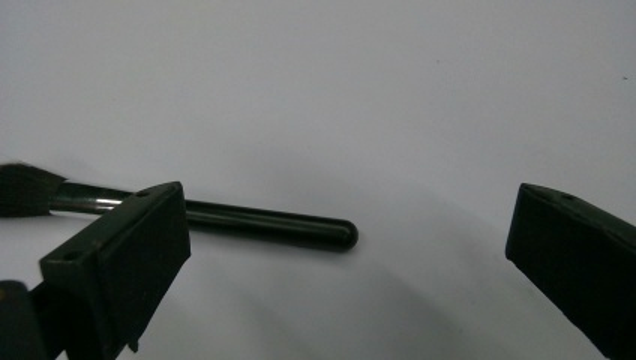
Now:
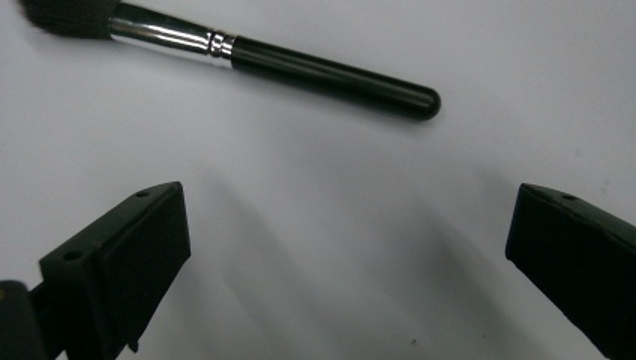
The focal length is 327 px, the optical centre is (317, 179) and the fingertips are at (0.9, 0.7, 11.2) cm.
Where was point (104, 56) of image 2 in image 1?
[43, 230]
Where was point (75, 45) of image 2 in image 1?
[16, 224]
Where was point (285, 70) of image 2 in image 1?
[213, 221]
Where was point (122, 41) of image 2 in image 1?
[60, 215]
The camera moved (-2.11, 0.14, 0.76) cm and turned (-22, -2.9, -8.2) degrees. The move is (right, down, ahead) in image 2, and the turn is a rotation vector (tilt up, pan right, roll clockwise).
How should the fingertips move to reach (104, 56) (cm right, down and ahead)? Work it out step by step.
In image 1: (43, 230)
Lens distortion: small
With the camera's turn undone = (43, 230) rotated by (22, 2.9, 8.2) degrees = (65, 65)
Disparity in x = 65 − 104 = -39 px
Pixels from centre = 65 − 317 = -252 px
Depth = (focal length × move right − pixels from centre × move ahead) / disparity = (327 × (-2.11) − (-252) × 0.76) / (-39) = (-689.97 − (-191.52)) / (-39) = -498.45 / (-39) = 12.8 cm
Right of the camera = (x − centre x) × depth / focal length = (104 − 317) × 12.8 / 327 = -8.3 cm
Down from the camera = (y − centre y) × depth / focal length = (56 − 179) × 12.8 / 327 = -4.8 cm
From the fingertips = (right, down, depth) − fingertips = (-8.3, -4.8, 12.8) − (0.9, 0.7, 11.2) = (-9.2, -5.5, 1.6) cm
If I closed now, would that point be between the fingertips? no
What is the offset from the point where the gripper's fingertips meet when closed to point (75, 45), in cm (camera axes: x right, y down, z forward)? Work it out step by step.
In image 1: (16, 224)
Lens distortion: small
With the camera's turn undone = (16, 224) rotated by (22, 2.9, 8.2) degrees = (38, 54)
Disparity in x = 38 − 75 = -37 px
Pixels from centre = 38 − 317 = -279 px
Depth = (focal length × move right − pixels from centre × move ahead) / disparity = (327 × (-2.11) − (-279) × 0.76) / (-37) = (-689.97 − (-212.04)) / (-37) = -477.93 / (-37) = 12.9 cm
Right of the camera = (x − centre x) × depth / focal length = (75 − 317) × 12.9 / 327 = -9.5 cm
Down from the camera = (y − centre y) × depth / focal length = (45 − 179) × 12.9 / 327 = -5.3 cm
From the fingertips = (right, down, depth) − fingertips = (-9.5, -5.3, 12.9) − (0.9, 0.7, 11.2) = (-10.4, -6.0, 1.7) cm
If I closed now, would that point be between the fingertips? no
